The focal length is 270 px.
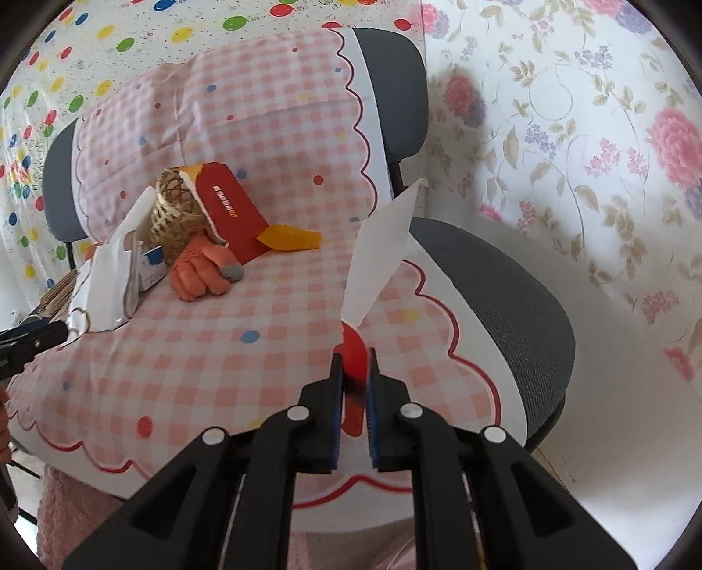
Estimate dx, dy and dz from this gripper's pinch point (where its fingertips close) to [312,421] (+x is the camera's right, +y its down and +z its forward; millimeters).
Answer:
(-12, -1, -59)

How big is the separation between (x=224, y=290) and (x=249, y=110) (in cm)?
27.7

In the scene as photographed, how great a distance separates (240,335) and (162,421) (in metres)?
0.091

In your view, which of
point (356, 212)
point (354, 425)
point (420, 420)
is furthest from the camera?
point (356, 212)

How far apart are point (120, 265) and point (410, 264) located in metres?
0.319

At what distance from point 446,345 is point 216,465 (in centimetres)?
15.8

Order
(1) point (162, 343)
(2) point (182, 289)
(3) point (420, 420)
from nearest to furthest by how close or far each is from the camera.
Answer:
1. (3) point (420, 420)
2. (1) point (162, 343)
3. (2) point (182, 289)

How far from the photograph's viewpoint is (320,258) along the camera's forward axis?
300 mm

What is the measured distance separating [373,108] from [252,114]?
7.04 inches

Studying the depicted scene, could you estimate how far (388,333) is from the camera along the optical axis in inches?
7.45

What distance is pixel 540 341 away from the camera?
16.4 cm

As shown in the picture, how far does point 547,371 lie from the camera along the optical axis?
0.485 feet

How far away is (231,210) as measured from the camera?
0.981ft

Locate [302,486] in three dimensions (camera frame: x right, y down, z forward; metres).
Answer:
(-0.025, 0.098, 0.113)

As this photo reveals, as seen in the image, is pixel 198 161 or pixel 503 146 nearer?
pixel 198 161

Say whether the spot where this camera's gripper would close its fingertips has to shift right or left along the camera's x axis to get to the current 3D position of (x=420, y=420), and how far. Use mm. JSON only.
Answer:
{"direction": "right", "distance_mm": 19}

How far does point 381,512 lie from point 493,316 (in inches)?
6.24

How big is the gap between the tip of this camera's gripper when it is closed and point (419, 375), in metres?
0.051

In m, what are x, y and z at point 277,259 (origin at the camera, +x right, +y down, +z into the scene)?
(-0.085, -0.042, 0.304)

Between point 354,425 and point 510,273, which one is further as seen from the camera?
point 510,273

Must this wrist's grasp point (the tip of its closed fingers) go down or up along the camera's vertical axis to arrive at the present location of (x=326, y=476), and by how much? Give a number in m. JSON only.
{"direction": "down", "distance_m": 0.056}

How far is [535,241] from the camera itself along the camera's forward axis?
1.379 ft

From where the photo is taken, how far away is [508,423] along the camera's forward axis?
126mm

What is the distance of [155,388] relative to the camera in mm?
146

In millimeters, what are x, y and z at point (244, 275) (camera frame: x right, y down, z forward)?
(-114, -22, 276)

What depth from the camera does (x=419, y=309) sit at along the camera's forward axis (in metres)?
0.206

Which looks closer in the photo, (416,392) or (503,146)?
(416,392)
